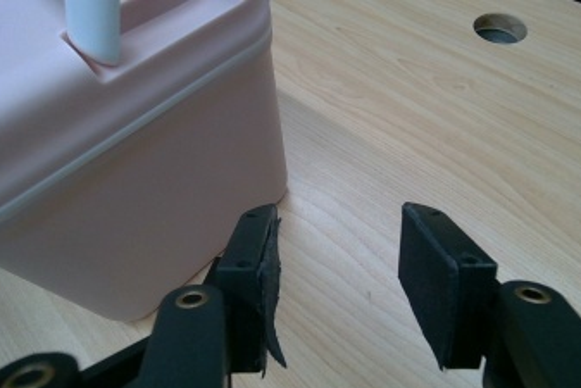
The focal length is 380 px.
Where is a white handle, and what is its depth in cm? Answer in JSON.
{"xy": [93, 35], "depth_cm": 11.9}
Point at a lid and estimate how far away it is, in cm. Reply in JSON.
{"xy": [42, 107], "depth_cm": 11.8}
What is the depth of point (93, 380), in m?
0.061
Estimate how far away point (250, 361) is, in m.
0.076
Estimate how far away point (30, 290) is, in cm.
24.4
